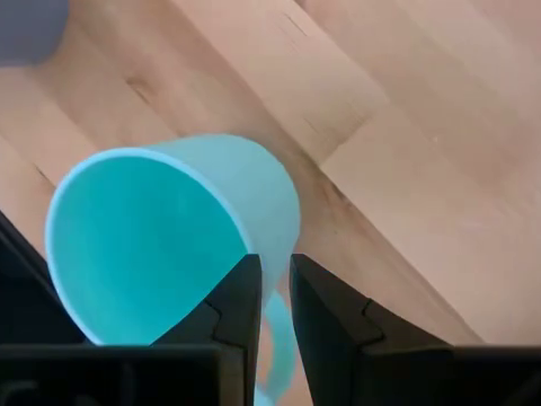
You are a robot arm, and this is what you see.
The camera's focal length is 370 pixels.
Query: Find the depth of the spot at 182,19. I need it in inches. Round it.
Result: 7 inches
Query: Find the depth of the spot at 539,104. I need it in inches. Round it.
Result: 6 inches
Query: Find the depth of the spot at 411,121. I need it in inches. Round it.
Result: 7 inches
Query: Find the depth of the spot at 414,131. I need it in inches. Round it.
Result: 7 inches
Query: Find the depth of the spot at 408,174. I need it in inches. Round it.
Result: 7 inches
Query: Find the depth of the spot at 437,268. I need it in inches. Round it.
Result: 7 inches
